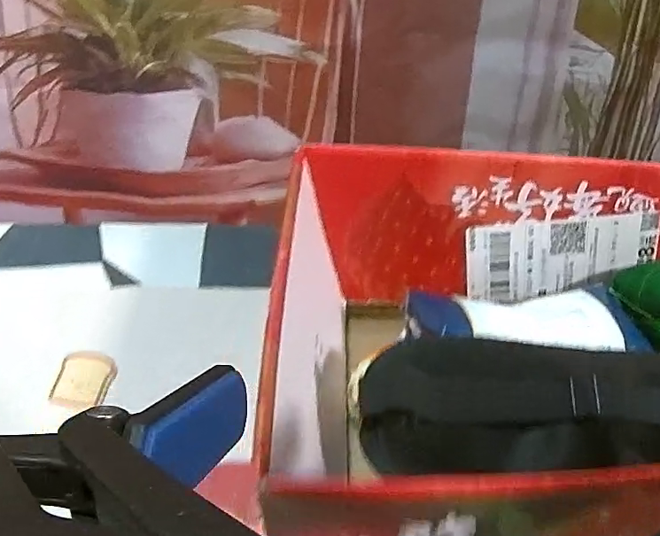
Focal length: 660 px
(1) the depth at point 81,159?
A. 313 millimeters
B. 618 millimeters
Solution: B.
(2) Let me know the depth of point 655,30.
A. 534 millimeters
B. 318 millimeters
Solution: A.
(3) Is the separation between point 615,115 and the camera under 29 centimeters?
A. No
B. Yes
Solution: A.
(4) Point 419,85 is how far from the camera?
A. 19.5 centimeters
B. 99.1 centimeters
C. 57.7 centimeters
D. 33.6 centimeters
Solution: C.
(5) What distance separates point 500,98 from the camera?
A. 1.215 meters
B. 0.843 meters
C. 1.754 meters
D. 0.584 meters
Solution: D.
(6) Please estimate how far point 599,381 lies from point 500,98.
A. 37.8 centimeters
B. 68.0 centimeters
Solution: A.
